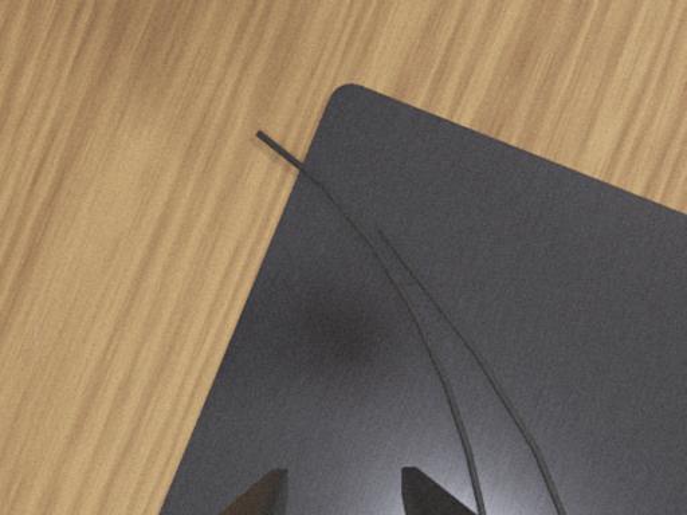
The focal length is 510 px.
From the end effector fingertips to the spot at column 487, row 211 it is 152 millimeters.
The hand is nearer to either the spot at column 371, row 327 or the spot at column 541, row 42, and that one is the spot at column 371, row 327.
